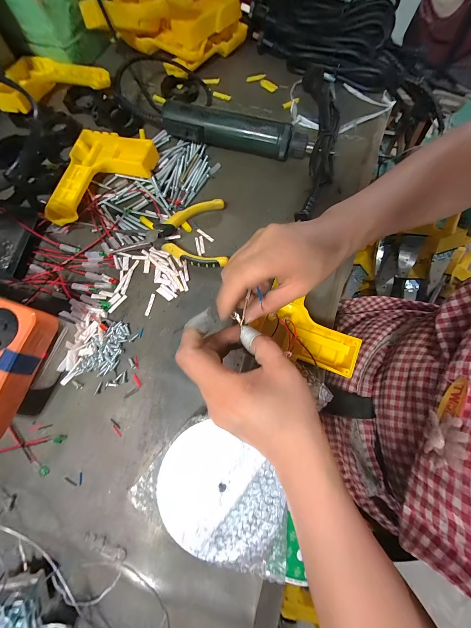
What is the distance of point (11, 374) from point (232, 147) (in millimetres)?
385

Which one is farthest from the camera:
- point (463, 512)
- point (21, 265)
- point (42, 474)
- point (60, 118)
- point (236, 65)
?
point (236, 65)

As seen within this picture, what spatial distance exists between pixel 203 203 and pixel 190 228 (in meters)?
0.04

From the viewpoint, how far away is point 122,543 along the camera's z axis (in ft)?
0.71

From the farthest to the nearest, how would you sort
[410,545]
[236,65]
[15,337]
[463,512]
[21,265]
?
[236,65] → [21,265] → [15,337] → [410,545] → [463,512]

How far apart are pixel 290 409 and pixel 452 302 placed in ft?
0.67

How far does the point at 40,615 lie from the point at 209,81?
2.249ft

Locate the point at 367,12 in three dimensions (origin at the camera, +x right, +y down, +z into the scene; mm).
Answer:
(206, -470, 355)

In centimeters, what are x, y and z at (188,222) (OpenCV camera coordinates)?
(-6.4, -12.5, 31.3)

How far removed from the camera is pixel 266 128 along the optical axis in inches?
12.29

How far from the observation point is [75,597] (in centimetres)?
20.5

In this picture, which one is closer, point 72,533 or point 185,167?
point 72,533

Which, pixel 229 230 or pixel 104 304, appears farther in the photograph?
pixel 229 230

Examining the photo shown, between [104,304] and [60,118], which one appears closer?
[104,304]

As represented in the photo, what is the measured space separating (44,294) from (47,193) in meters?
0.16

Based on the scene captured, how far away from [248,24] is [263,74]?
8.2cm

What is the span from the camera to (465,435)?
0.15 meters

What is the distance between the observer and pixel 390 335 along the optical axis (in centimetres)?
31.2

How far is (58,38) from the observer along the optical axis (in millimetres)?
352

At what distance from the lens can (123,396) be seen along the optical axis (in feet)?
0.83

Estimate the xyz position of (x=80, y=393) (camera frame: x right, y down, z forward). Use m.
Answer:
(-0.172, 0.088, 0.253)

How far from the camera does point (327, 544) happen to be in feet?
0.50

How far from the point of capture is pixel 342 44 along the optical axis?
14.74 inches
